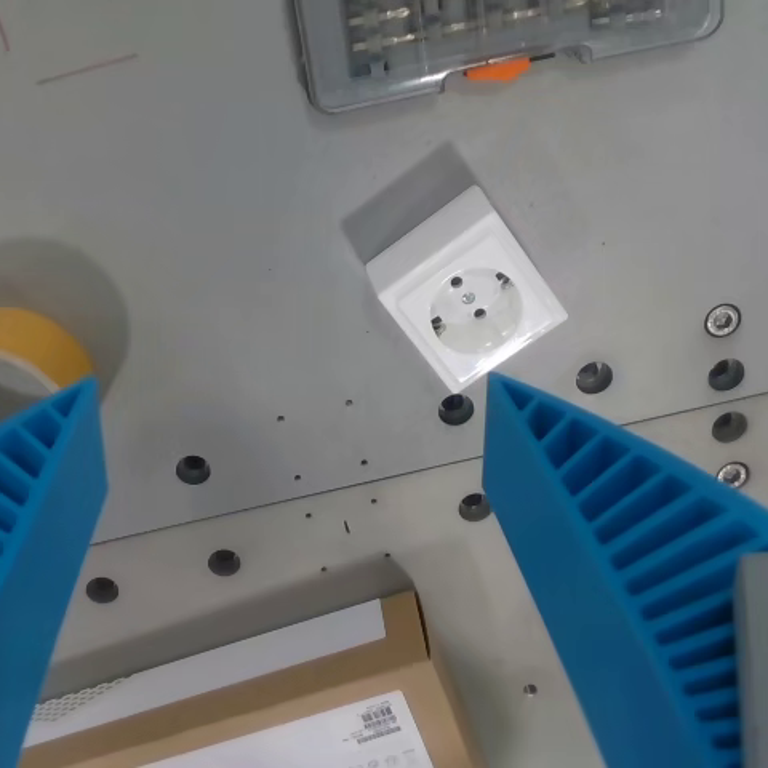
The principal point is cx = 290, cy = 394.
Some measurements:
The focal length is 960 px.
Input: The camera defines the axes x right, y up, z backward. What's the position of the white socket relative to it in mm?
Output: (75, 49, -434)
